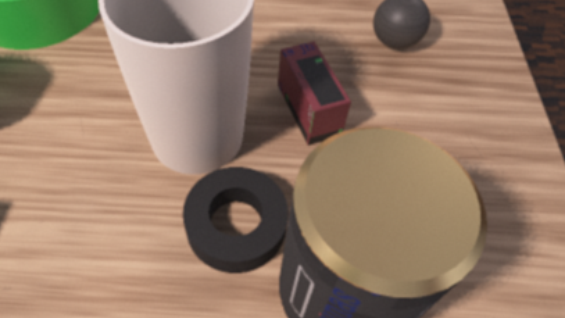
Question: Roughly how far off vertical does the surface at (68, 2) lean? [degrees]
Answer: roughly 0°

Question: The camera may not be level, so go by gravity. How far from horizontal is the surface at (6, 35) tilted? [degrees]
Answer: roughly 90°

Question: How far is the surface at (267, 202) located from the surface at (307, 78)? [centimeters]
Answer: roughly 8.9 centimeters

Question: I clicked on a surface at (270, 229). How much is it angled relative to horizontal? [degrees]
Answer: roughly 0°

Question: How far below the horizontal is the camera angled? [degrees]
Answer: roughly 56°

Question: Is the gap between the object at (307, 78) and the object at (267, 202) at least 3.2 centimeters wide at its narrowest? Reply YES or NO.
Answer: YES

